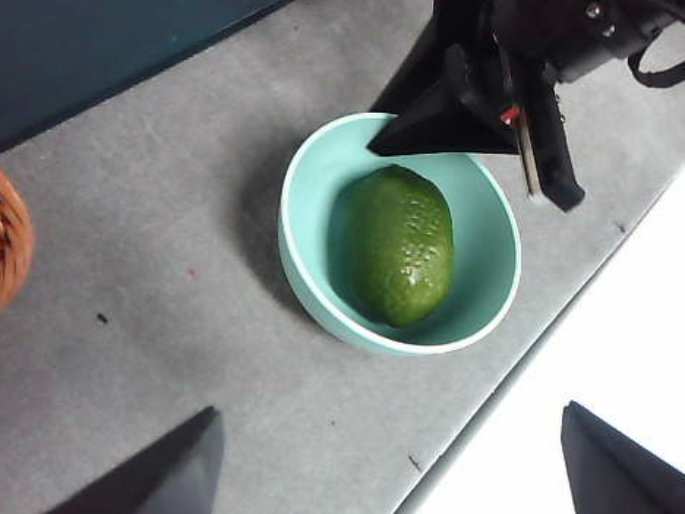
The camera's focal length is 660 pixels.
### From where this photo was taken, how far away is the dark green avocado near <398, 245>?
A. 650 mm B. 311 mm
B

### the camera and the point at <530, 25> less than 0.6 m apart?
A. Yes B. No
A

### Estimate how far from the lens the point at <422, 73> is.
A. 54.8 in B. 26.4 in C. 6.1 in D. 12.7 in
D

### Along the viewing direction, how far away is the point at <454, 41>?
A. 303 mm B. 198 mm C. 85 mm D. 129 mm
A

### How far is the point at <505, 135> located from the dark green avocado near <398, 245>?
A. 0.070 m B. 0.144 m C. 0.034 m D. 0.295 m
A

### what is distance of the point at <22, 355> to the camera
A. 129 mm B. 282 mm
B

